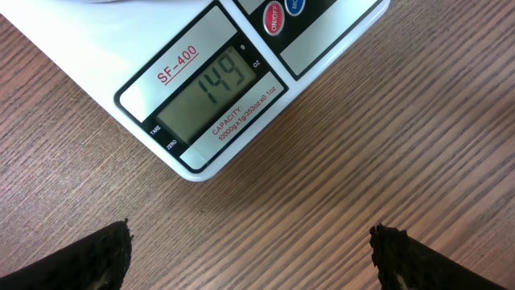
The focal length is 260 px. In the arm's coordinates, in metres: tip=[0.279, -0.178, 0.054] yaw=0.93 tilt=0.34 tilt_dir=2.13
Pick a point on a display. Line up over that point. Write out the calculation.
Display: pixel (204, 97)
Going straight down, the gripper lands at: (243, 184)
Error right in the image ≈ -0.021 m
Error up in the image ≈ 0.050 m
Image right, in the arm's axes = (cos(yaw), sin(yaw)) = (cos(0.93), sin(0.93)) = (0.598, 0.802)
Image up, in the arm's axes = (-sin(yaw), cos(yaw)) = (-0.802, 0.598)
Move = error right * image right + error up * image up = -0.021 * (0.598, 0.802) + 0.050 * (-0.802, 0.598) = (-0.053, 0.013) m
Goal = tip + move = (0.279, -0.178) + (-0.053, 0.013) = (0.226, -0.165) m
Length of the move = sqrt((-0.053)^2 + 0.013^2) = 0.055 m
Lined up to begin with (within 0.02 m)? 0.055 >= 0.02, so no
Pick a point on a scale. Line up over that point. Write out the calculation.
Scale: pixel (194, 67)
Going straight down, the gripper lands at: (243, 184)
Error right in the image ≈ -0.026 m
Error up in the image ≈ 0.065 m
Image right, in the arm's axes = (cos(yaw), sin(yaw)) = (cos(0.93), sin(0.93)) = (0.598, 0.802)
Image up, in the arm's axes = (-sin(yaw), cos(yaw)) = (-0.802, 0.598)
Move = error right * image right + error up * image up = -0.026 * (0.598, 0.802) + 0.065 * (-0.802, 0.598) = (-0.068, 0.018) m
Goal = tip + move = (0.279, -0.178) + (-0.068, 0.018) = (0.211, -0.160) m
Length of the move = sqrt((-0.068)^2 + 0.018^2) = 0.070 m
Lined up to begin with (within 0.02 m)? 0.070 >= 0.02, so no
